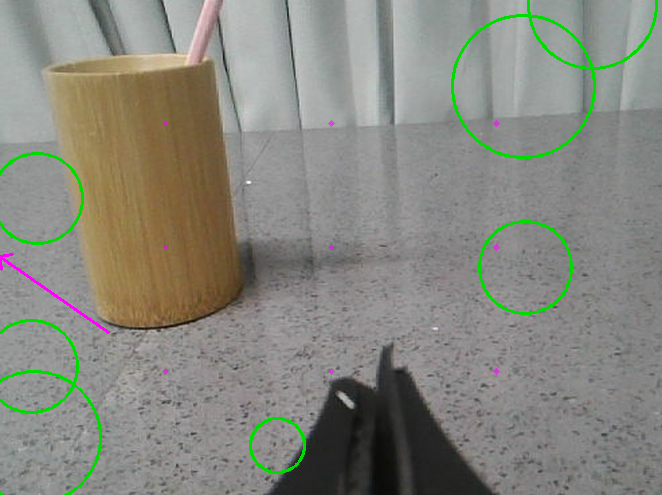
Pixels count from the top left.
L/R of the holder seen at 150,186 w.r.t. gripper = left
